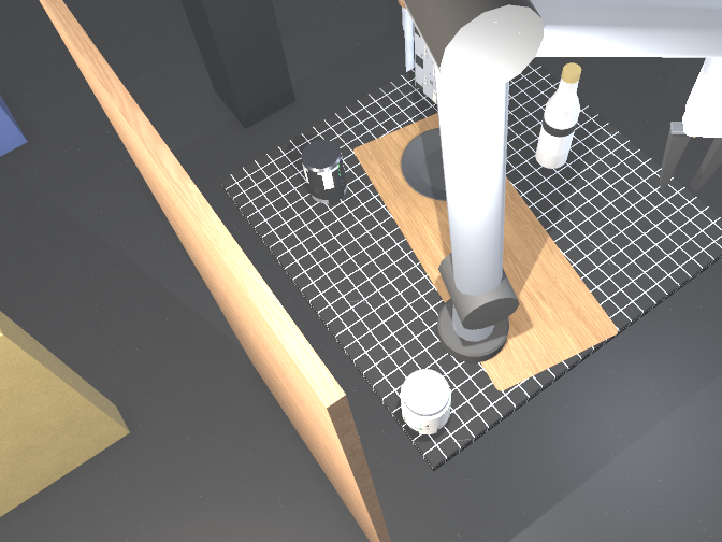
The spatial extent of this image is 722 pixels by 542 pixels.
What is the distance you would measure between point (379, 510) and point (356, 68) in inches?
77.77

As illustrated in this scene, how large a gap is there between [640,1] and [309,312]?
1655 mm

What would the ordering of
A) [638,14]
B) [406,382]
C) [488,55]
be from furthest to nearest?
[406,382]
[638,14]
[488,55]

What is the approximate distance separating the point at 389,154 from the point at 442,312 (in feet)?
1.248

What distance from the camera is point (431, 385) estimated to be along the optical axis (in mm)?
1066

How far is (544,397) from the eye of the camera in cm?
200.2

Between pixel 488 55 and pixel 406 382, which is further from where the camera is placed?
pixel 406 382

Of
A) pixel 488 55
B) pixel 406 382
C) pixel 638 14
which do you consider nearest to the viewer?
pixel 488 55

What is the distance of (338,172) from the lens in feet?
4.268

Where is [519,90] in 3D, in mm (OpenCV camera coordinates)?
(329, -373, 1465)

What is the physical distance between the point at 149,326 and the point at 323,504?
786 millimetres

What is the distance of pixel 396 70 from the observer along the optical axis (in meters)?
2.652

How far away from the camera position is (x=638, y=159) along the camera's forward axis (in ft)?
4.454

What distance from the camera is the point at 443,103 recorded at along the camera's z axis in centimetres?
67.9

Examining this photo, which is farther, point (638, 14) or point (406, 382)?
point (406, 382)

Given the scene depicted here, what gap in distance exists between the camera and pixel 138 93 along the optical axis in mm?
2707

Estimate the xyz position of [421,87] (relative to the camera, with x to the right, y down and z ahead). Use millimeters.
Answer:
(127, -382, 1476)

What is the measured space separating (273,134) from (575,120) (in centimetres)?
148.7

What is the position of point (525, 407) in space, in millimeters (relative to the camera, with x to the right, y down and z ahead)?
(465, 383, 1993)

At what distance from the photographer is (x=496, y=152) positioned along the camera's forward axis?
0.733 meters

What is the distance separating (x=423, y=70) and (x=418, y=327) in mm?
540

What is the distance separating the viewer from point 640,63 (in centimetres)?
256.9
